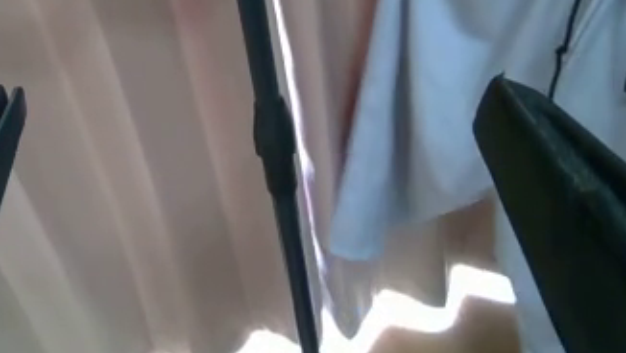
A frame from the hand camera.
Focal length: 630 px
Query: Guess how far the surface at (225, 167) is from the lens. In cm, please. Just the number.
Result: 94.2
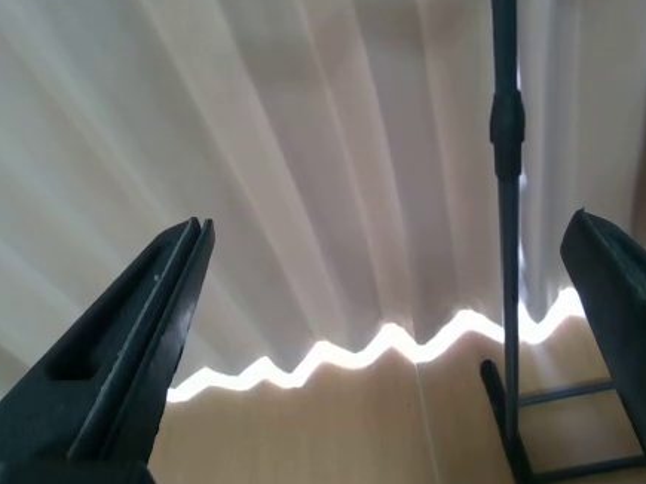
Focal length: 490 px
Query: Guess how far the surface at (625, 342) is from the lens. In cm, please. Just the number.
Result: 12.1
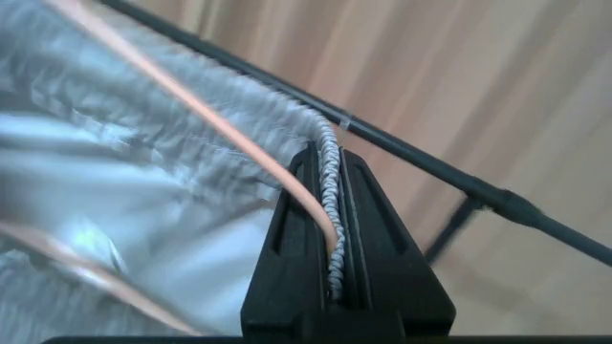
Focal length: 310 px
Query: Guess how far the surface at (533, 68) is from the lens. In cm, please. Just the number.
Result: 55.3
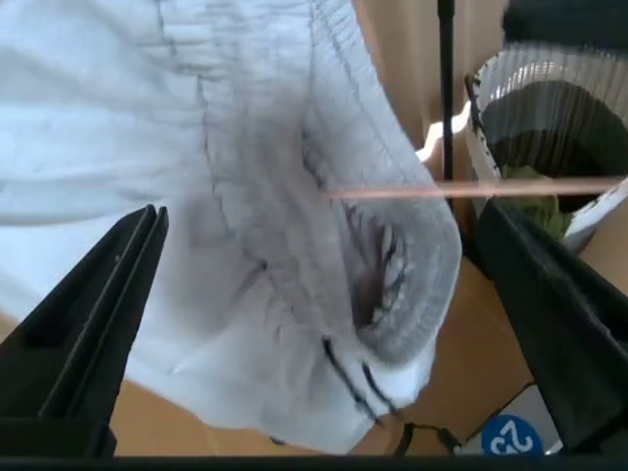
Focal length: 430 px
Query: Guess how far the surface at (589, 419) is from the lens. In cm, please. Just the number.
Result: 10.7
